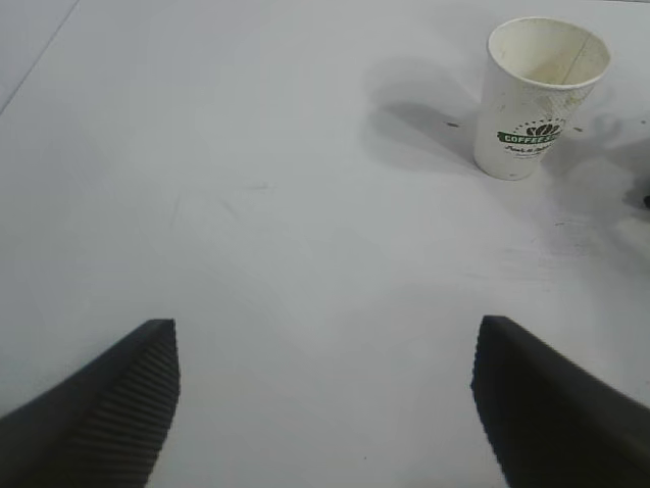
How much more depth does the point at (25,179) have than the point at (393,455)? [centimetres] 14.0 centimetres
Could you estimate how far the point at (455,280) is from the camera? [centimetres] 39.8 centimetres
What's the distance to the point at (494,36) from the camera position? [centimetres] 38.7 centimetres
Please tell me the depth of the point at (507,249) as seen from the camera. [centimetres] 41.4 centimetres
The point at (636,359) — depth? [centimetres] 36.0 centimetres
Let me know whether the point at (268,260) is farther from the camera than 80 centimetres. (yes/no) no
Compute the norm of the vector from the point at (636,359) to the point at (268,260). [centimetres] 26.8 centimetres
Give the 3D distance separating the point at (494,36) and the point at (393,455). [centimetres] 30.1 centimetres
